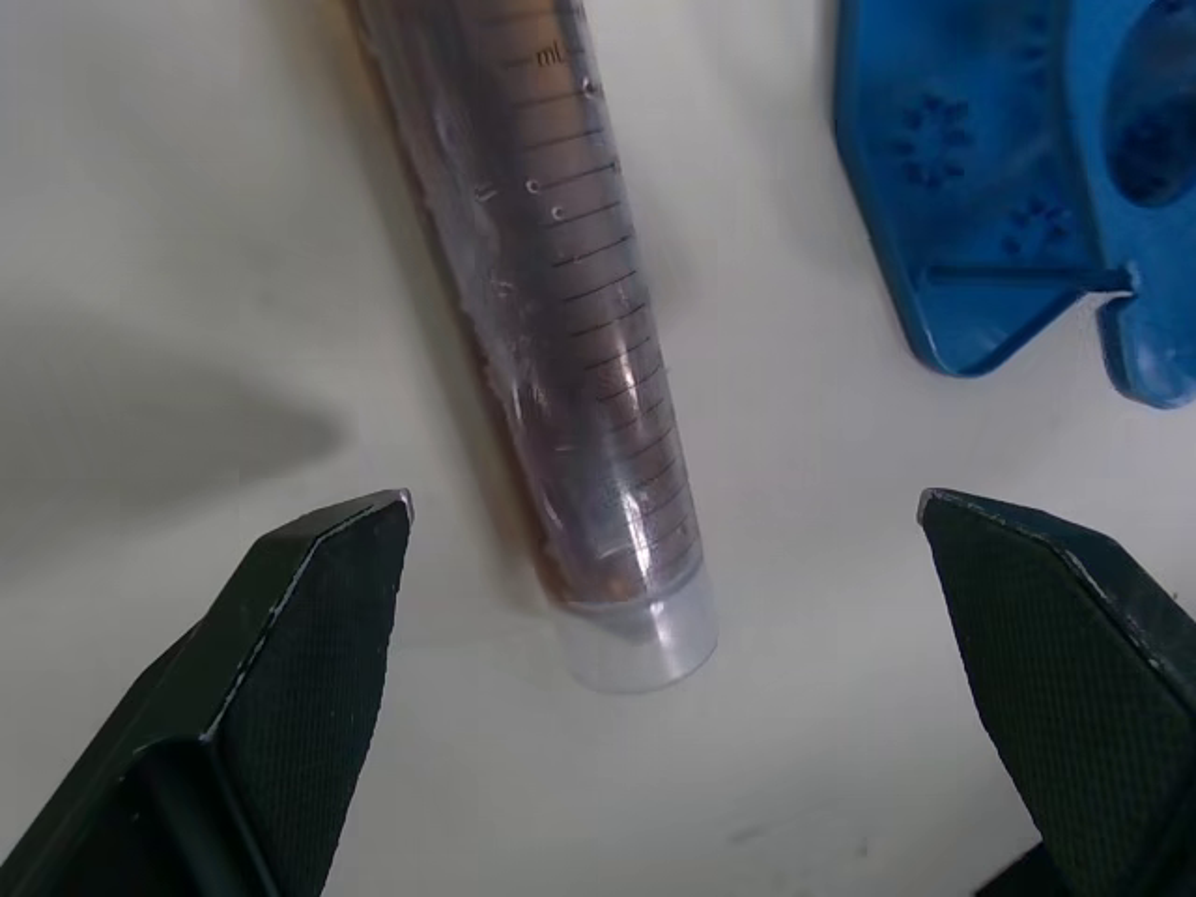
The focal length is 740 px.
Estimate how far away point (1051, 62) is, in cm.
10.3
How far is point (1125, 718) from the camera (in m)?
0.06
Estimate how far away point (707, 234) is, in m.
0.12
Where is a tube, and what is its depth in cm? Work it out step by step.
Pixel: (559, 339)
Edges: (473, 354), (648, 296)
Span in the image = √((648 − 473)² + (354 − 296)²) = 184 px
Actual span ≈ 2.7 cm
Distance = focal length × actual span / span in the image = 740 × 2.7 / 184 = 10.9 cm
